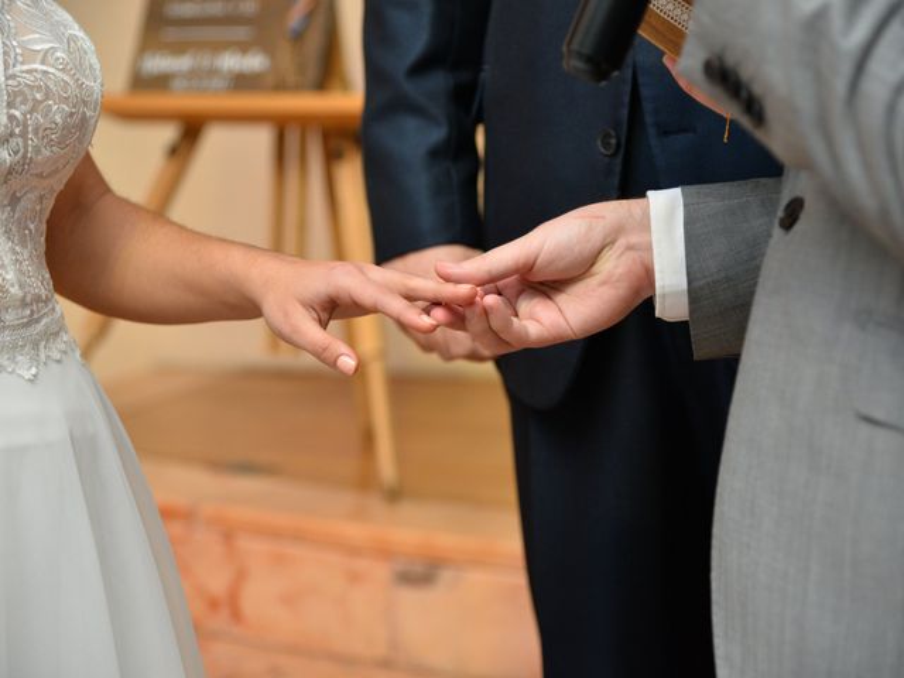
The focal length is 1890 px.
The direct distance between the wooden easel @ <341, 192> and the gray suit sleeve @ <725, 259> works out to 1.8 m.
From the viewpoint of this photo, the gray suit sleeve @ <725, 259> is 1.5 m away.
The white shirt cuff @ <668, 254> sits 1.5 m from the camera.
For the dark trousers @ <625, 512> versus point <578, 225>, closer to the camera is point <578, 225>.
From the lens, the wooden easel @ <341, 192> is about 3.3 m away.
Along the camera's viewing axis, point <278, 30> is 3.4 m out.
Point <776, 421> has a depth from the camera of 1.3 m.
